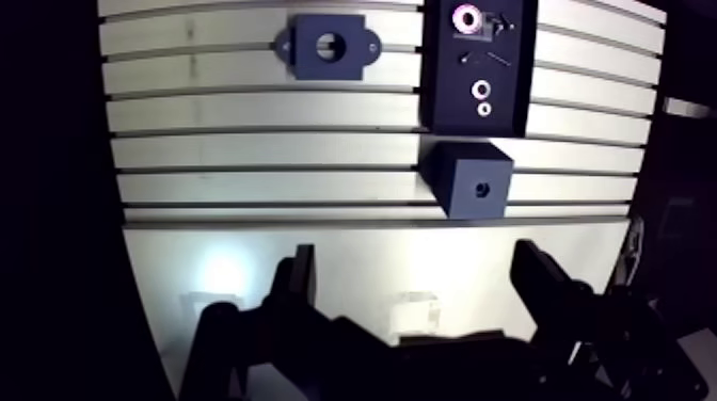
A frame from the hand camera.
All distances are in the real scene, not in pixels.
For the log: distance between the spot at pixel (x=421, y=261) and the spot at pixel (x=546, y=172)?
22.5 cm.
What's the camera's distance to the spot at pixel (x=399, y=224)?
54.7 cm.
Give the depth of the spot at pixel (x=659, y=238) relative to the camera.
184.5 cm.
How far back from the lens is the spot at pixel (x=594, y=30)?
44.7 cm.
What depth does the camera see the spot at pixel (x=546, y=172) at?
53.9 cm.
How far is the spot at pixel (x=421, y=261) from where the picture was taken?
57.1 cm.
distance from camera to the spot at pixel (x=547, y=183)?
54.3 cm.
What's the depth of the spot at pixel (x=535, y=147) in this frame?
51.7 cm.
